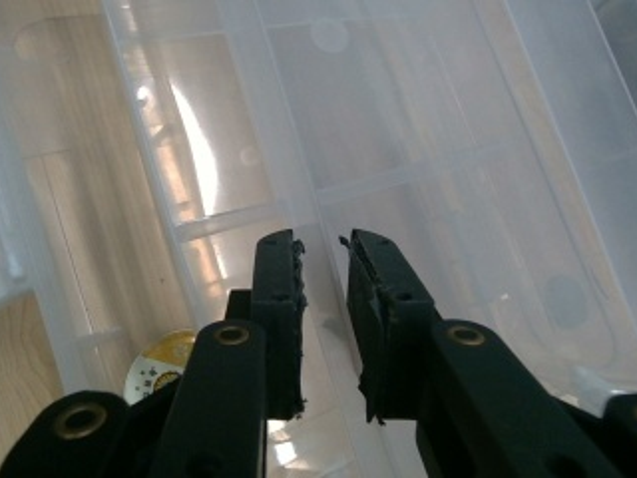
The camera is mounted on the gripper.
The camera sees pixel (124, 247) at a depth of 25.9 centimeters.
The real-world distance between pixel (428, 339) and pixel (24, 365) is approximately 24.0 centimeters.
From the viewpoint of this photo, pixel (428, 339) is 7.5 centimeters away.
From where the picture was taken, pixel (6, 220) is about 15.5 centimeters away.
The scene depth at pixel (42, 365) is 22.8 centimeters.
